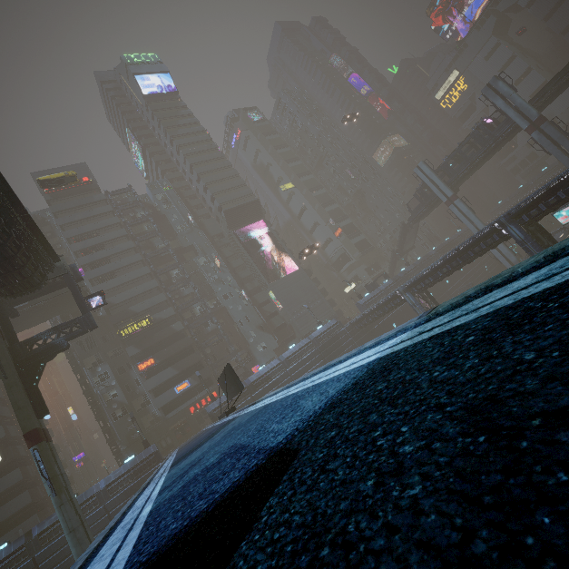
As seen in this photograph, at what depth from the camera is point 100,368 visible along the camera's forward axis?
43573mm

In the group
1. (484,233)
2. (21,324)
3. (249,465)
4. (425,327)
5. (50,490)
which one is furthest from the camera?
(21,324)

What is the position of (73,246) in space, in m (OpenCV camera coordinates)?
(-35.93, -6.53, 49.25)

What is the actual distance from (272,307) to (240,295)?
7638mm

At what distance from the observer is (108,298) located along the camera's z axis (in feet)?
156

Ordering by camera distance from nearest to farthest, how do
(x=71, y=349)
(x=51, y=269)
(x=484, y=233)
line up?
(x=51, y=269) < (x=484, y=233) < (x=71, y=349)

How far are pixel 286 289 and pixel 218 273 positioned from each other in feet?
46.5

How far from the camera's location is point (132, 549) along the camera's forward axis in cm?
255

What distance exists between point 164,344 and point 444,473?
167 ft

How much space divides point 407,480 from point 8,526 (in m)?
56.0

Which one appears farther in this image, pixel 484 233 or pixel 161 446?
pixel 161 446

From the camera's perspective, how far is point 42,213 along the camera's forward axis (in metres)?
53.2

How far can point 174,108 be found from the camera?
70.0m

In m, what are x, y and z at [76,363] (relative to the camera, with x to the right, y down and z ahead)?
(-31.93, 12.10, 44.32)

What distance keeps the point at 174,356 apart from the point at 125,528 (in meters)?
46.0

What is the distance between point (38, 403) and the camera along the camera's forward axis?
72.1 feet

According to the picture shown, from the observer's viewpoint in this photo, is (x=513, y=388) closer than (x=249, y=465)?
Yes

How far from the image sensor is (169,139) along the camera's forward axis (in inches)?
2611

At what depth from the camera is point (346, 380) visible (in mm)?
3198

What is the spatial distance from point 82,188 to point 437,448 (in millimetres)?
68802

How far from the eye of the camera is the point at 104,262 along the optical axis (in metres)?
49.9

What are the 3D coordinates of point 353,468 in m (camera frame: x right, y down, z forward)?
(0.30, 0.79, 1.25)
